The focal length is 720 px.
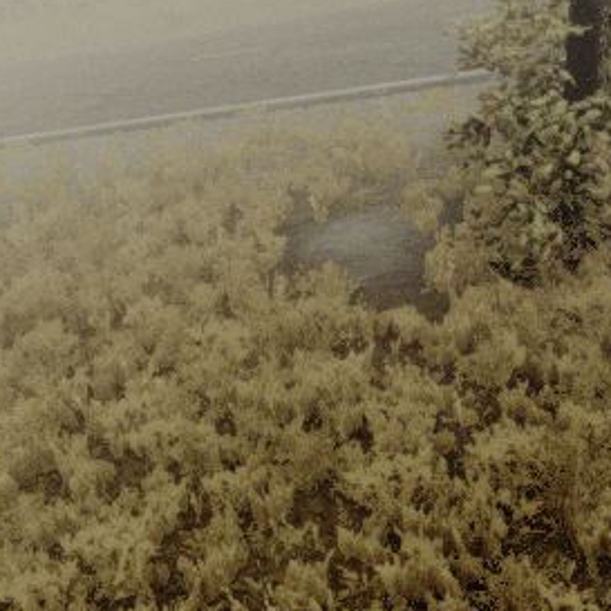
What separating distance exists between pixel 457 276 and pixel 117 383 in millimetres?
4010

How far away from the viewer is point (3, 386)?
7051mm

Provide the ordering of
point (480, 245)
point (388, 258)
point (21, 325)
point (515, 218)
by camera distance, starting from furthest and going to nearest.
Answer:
point (388, 258) > point (480, 245) > point (21, 325) > point (515, 218)

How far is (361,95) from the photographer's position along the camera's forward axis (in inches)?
529

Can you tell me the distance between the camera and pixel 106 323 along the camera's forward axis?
791 centimetres

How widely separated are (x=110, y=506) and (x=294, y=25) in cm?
1499

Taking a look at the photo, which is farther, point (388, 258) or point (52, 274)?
point (388, 258)

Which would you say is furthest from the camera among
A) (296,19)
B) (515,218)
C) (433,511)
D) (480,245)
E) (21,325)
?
(296,19)

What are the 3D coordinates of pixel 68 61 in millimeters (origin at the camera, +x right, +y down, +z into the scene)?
(-6355, -6576, 17846)

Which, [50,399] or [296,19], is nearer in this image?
[50,399]

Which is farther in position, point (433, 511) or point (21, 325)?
point (21, 325)

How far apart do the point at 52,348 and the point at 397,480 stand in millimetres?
3547

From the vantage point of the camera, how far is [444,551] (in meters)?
5.77

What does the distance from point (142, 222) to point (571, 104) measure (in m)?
5.63

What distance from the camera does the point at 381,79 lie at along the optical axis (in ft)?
45.3

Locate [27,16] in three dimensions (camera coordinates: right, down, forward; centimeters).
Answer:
(-1069, -1121, 2515)

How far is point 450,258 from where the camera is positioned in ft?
28.1

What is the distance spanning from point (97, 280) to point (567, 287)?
199 inches

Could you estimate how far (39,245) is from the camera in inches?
370

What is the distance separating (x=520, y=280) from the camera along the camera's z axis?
8.52 meters

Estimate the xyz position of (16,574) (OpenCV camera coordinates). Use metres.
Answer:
(-2.13, 1.96, 5.24)

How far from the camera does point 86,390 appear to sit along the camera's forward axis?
7.00 metres

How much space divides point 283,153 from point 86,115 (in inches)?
197
